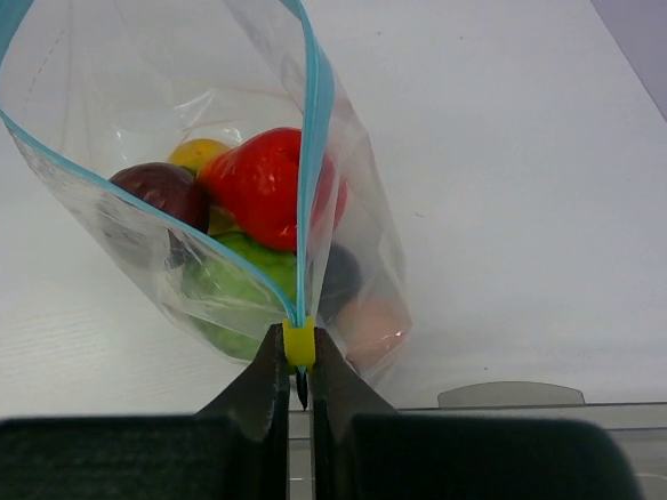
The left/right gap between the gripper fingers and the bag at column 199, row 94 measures ten centimetres left.
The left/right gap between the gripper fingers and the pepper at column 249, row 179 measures three centimetres left.
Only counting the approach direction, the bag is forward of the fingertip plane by thirty-three centimetres.
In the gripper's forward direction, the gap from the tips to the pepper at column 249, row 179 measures ten centimetres.
